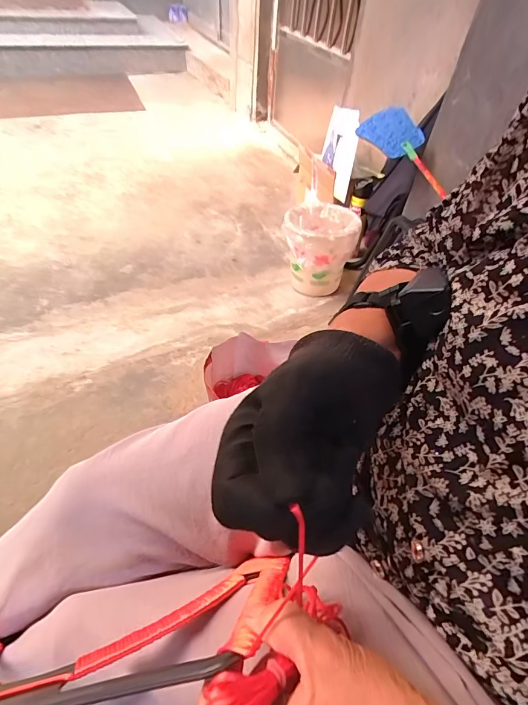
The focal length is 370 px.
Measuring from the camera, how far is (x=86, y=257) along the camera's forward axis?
51.87 inches

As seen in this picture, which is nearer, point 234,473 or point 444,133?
point 234,473

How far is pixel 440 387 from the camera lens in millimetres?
243

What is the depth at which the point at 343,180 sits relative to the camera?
43.39 inches

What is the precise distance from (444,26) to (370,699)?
1.24 m

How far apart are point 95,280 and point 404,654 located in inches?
49.87

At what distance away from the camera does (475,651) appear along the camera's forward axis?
20.1cm

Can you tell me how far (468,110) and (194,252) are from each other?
876 millimetres

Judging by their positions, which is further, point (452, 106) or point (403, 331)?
point (452, 106)

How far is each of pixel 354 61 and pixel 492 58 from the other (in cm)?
61.7

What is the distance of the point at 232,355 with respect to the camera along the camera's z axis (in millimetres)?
729

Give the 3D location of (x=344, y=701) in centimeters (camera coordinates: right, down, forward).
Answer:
(3.8, 16.6, 17.6)

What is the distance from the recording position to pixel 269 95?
4.847 feet

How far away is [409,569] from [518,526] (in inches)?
3.15

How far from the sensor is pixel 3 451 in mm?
815

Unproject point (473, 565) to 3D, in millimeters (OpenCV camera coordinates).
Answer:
(115, 117, 203)

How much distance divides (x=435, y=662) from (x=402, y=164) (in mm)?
960

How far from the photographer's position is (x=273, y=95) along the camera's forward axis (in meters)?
1.48

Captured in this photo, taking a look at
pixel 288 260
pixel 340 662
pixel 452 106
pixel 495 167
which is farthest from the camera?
pixel 288 260

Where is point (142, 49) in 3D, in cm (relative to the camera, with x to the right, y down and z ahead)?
(-60.7, -151.6, 185.5)

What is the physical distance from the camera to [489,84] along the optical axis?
0.67m

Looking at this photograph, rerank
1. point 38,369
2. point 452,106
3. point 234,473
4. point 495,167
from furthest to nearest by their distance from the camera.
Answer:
point 38,369 → point 452,106 → point 495,167 → point 234,473

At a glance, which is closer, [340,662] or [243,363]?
[340,662]
